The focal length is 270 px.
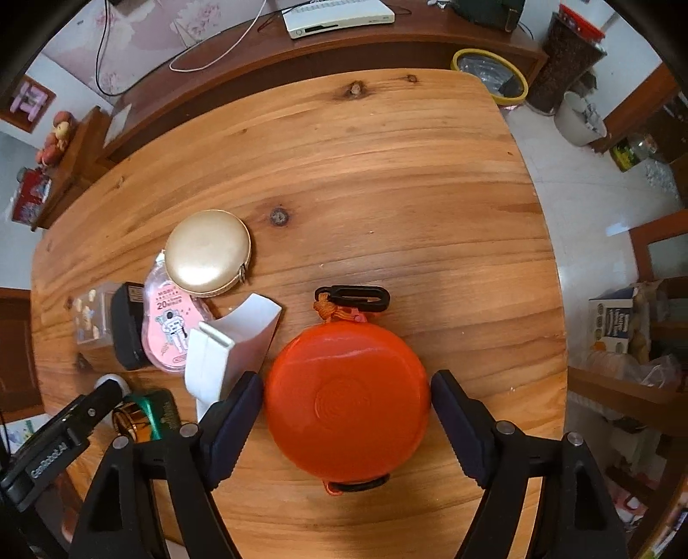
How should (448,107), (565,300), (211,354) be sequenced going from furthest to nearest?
(565,300) > (448,107) > (211,354)

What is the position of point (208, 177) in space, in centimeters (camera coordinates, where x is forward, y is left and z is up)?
(15.3, 9.8, 8.9)

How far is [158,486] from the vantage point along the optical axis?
0.150m

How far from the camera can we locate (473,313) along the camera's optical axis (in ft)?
0.451

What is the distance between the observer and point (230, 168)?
0.152 m

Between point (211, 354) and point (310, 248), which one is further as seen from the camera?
point (310, 248)

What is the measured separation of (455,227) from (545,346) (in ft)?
0.312

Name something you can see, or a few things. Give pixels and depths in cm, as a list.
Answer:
- pink tape dispenser (171,327): 12.3 cm

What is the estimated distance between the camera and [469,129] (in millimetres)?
140

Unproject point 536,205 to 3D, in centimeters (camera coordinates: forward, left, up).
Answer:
(13.6, -12.6, 6.6)

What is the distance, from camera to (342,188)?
0.145m

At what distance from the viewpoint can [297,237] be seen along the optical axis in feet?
0.480

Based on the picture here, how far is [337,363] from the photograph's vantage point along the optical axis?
10.3 centimetres

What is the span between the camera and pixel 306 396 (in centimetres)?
10.1

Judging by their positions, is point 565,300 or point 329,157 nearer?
point 329,157

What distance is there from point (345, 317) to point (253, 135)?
14.5 cm

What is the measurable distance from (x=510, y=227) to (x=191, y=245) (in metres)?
0.188

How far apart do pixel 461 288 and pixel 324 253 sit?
0.079 m
